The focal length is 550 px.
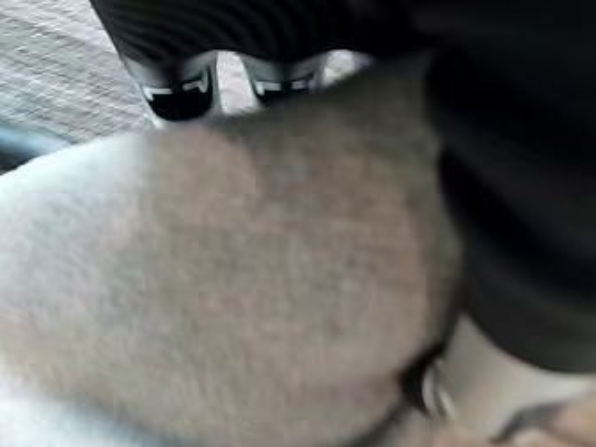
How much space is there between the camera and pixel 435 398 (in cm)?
10.2

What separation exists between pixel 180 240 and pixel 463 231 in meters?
0.055

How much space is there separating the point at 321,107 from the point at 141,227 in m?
0.040

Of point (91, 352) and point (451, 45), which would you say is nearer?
point (451, 45)

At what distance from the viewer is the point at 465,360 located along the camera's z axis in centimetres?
9.1

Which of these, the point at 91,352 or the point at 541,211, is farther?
the point at 91,352

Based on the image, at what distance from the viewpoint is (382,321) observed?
9.2cm

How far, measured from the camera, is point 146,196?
11.0 cm

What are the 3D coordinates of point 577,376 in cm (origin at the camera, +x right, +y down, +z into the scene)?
(4.4, 2.4, 8.0)

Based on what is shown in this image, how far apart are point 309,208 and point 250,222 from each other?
0.038ft

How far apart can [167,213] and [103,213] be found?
0.012 m

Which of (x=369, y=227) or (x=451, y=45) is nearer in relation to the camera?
(x=451, y=45)

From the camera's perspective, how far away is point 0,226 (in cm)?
11.3

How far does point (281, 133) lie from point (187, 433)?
2.26 inches

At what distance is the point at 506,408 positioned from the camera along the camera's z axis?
3.62 inches

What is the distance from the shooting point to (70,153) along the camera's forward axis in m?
0.118

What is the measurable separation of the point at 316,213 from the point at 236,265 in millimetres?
18

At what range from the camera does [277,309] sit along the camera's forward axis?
98mm

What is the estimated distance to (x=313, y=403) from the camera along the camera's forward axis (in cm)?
10.0

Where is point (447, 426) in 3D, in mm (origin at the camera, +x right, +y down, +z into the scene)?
(31, 42, 107)

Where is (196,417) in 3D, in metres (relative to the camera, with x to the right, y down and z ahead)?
(-0.019, 0.036, 0.101)
